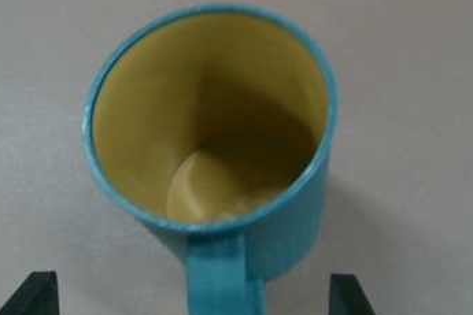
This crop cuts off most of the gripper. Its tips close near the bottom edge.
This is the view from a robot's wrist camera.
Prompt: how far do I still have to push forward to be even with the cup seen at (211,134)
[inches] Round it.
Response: 4 inches.

